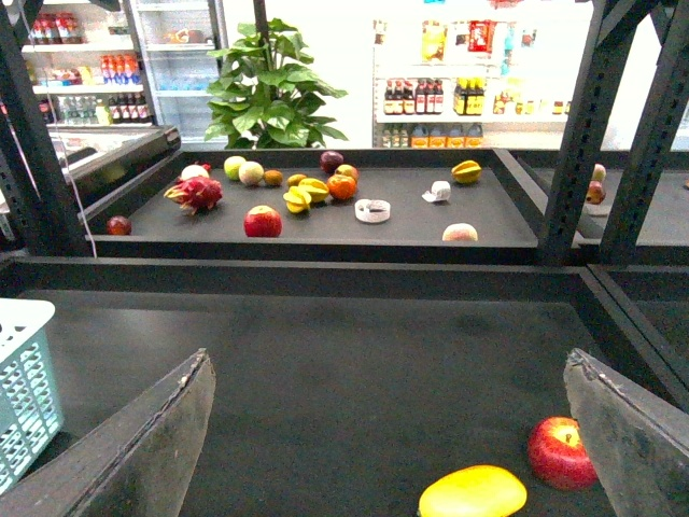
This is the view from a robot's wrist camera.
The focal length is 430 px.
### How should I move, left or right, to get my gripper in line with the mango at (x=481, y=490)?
Right.

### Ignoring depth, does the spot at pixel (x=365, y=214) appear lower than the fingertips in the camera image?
No.

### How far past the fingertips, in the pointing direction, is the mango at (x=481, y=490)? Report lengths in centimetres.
Looks like 20.0 centimetres.

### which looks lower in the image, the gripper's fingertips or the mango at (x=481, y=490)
In the image, the mango at (x=481, y=490) appears lower than the gripper's fingertips.

